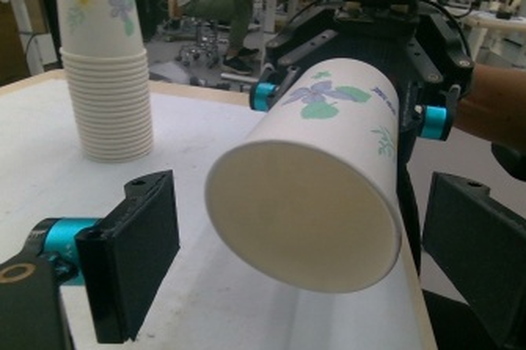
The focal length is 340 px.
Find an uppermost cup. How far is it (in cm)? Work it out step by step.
Pixel: (99, 27)
Edge pixels: (60, 29), (138, 29)
Apparent size = 138 − 60 = 78 px
Real size ≈ 6.2 cm
Distance = focal length × real size / apparent size = 340 × 6.2 / 78 = 27.0 cm
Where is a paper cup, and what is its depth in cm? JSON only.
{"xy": [300, 198], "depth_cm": 10.5}
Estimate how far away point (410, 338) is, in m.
0.202
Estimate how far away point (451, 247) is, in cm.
9.0
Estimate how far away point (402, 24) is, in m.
0.190
